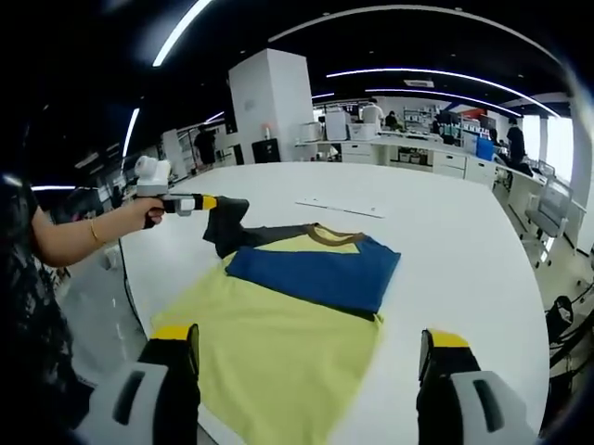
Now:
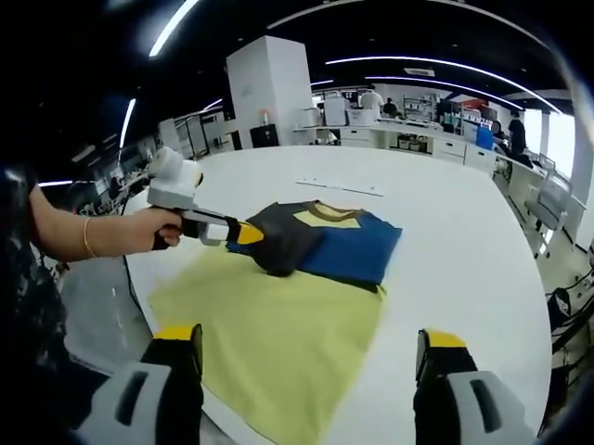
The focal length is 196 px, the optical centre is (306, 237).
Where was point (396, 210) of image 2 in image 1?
[396, 233]
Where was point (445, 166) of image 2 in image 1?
[445, 181]
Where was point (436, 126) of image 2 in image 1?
[436, 138]
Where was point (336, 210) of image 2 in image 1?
[335, 234]
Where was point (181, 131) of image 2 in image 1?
[184, 142]
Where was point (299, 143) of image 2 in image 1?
[300, 158]
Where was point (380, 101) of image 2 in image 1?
[380, 114]
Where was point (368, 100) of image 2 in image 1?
[368, 113]
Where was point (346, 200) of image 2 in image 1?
[346, 223]
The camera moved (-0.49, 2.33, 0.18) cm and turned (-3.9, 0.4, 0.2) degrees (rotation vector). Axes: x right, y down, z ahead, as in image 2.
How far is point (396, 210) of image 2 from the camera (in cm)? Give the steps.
Same point in image 1: (396, 233)
Lens distortion: too large to triangulate
Depth by eye ~ 43.0 cm
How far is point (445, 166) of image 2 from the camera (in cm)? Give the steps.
Same point in image 1: (445, 181)
Lens distortion: too large to triangulate
Depth by eye ~ 68.5 cm
